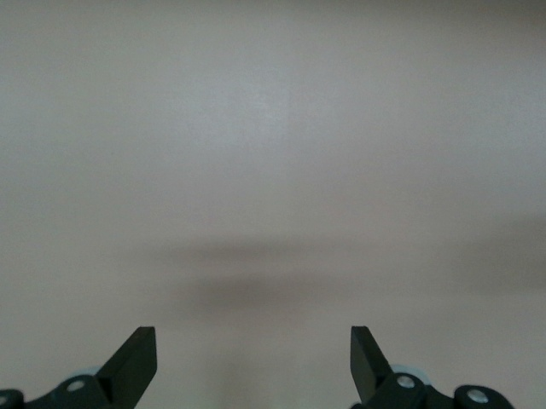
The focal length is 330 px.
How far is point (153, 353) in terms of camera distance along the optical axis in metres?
0.151

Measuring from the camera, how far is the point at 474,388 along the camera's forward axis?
97mm

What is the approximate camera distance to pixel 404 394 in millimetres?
97

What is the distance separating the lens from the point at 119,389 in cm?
11.4

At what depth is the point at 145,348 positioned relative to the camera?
13.8cm

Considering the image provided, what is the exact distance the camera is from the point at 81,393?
0.097 m

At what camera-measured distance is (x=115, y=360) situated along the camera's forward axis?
0.121m
